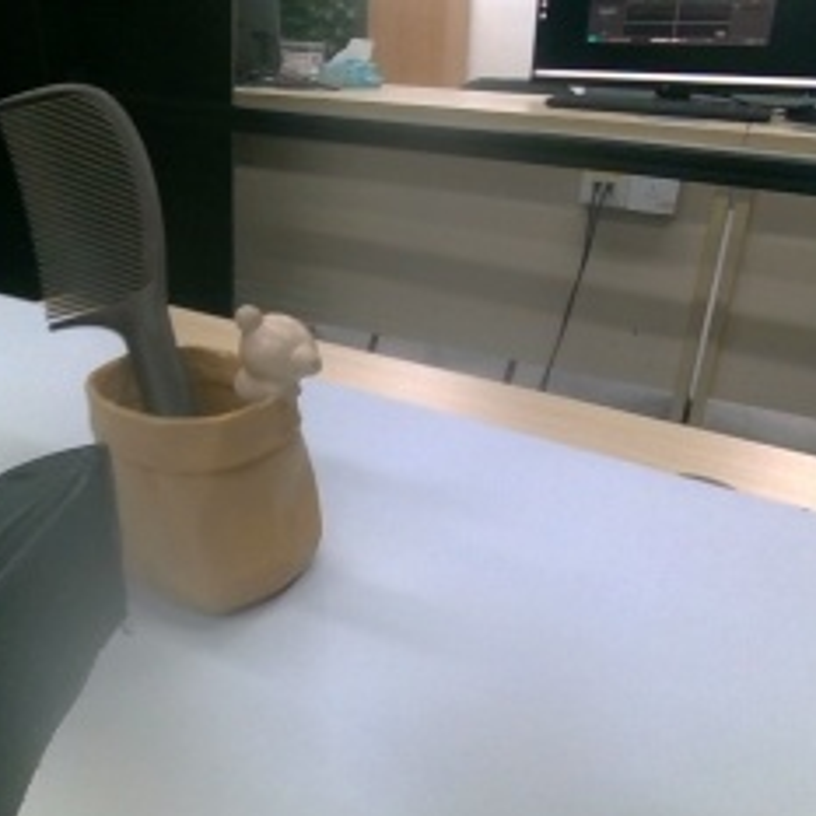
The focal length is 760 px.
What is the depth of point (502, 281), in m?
1.56
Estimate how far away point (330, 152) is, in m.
1.59
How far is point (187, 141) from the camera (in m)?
1.27
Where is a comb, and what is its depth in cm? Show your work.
Location: (82, 162)
Edges: (39, 269), (161, 239)
Span in pixels = √((161 - 39)² + (269 - 239)²) = 126 px
Actual span ≈ 4.9 cm
Depth = focal length × actual span / span in pixels = 760 × 4.9 / 126 = 29.6 cm
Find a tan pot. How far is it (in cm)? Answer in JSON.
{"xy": [215, 478], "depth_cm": 25.5}
